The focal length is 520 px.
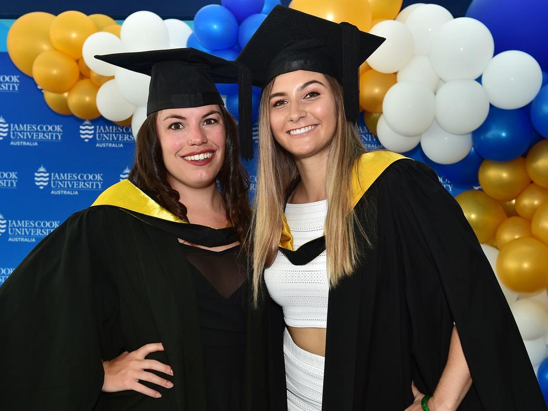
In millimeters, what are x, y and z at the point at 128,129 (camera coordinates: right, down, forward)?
(-1193, -623, 4237)

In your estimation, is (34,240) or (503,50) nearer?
(503,50)

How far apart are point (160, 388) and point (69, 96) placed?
108 inches

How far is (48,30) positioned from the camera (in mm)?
3908

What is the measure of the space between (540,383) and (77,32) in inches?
153

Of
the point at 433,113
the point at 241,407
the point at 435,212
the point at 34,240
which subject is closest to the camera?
the point at 435,212

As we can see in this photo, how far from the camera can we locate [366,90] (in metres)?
3.37

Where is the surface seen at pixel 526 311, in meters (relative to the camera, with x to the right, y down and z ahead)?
(1.53, 0.65, 3.13)

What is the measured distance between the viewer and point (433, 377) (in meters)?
1.76

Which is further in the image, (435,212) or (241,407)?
(241,407)

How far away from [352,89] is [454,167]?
1821 mm

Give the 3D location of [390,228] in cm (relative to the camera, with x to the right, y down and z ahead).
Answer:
(40, 8, 176)

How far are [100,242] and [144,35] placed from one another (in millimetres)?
1962

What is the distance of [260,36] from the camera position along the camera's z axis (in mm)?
2018

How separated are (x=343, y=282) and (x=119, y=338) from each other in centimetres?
91

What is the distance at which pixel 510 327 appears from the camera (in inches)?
64.8

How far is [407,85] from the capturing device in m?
3.12

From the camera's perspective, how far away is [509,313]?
5.46 feet

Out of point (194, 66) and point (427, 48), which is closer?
point (194, 66)

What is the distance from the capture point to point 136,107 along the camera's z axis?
372 centimetres

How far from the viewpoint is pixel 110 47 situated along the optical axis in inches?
141

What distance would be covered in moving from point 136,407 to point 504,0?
10.0 ft

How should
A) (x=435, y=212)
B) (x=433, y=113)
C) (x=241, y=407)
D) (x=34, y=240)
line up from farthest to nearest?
(x=34, y=240), (x=433, y=113), (x=241, y=407), (x=435, y=212)
